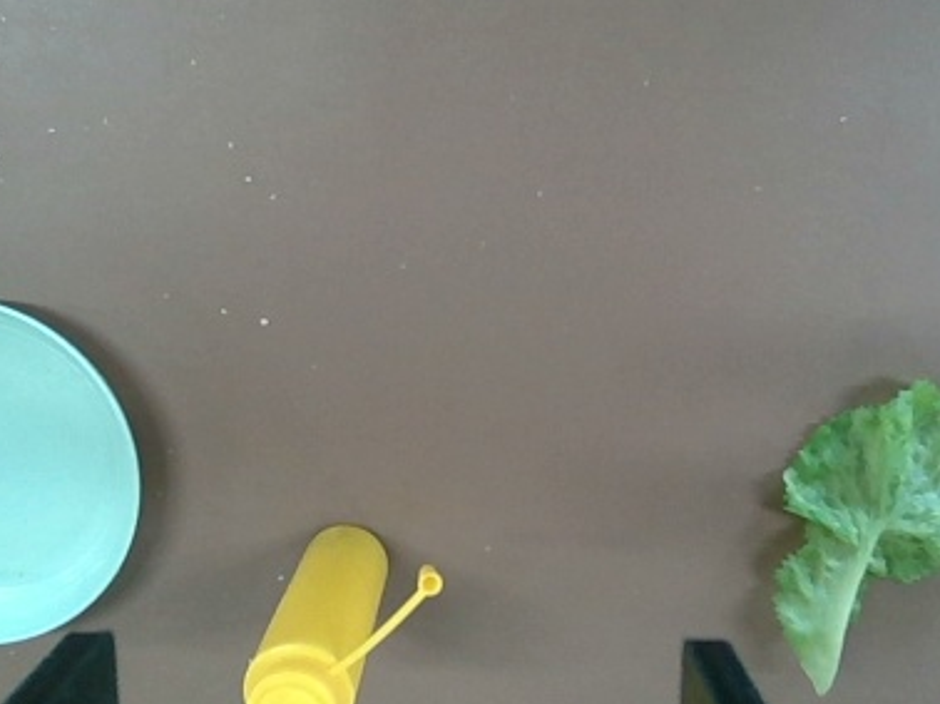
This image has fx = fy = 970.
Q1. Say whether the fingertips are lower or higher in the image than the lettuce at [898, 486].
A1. lower

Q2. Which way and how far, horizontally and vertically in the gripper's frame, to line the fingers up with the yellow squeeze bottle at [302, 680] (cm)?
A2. left: 5.8 cm, then down: 12.1 cm

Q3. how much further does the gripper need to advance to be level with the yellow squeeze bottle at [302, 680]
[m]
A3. 0.223 m

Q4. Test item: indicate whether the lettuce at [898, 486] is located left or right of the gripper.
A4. right

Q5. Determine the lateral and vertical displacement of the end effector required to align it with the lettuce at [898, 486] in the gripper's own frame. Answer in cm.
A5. right: 24.1 cm, then down: 7.3 cm

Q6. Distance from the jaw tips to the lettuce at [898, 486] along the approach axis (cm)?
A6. 33.6 cm

